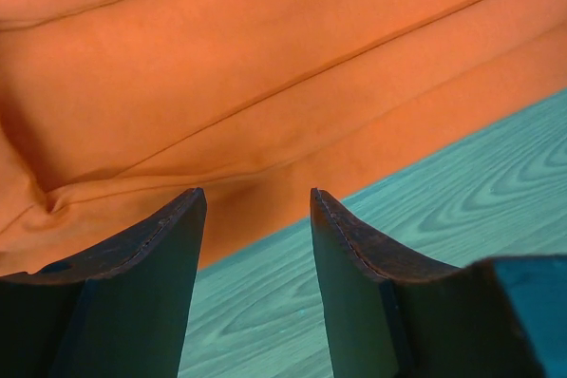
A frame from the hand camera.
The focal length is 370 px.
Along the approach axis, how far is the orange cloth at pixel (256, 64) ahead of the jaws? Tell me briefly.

The orange cloth: 5.5 centimetres.

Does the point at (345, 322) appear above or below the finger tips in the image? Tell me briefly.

In the image, the point at (345, 322) is below the finger tips.

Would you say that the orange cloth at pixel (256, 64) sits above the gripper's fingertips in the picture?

Yes.

